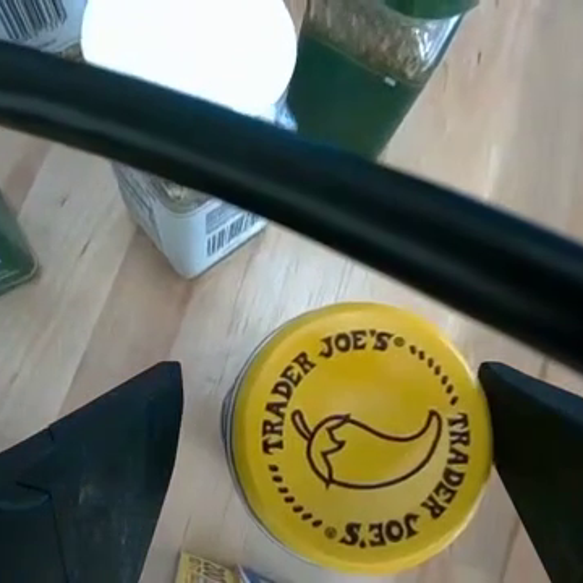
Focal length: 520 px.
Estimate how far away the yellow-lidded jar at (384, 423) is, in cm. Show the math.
Actual size: about 4.7 cm
Endpoints: (248, 503), (472, 373)
Size in the image = sqrt((472 - 248)^2 + (503 - 373)^2) = 259 px
Distance from the camera = focal length * actual size / size in the image = 520 * 4.7 / 259 = 9.4 cm
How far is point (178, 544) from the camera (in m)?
0.18
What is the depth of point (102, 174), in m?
0.21
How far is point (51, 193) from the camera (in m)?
0.21
